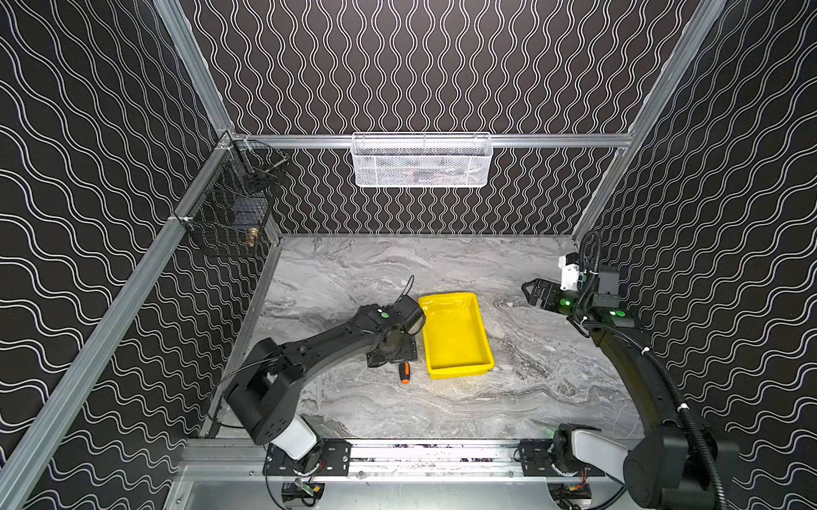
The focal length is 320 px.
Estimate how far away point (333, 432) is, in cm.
80.0
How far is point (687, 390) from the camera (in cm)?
76.4
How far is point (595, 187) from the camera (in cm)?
109.6
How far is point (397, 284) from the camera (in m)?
1.090
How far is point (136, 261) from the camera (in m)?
0.628
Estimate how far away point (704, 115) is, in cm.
72.2
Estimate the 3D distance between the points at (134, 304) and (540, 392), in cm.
94.8
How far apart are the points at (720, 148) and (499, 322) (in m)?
0.656
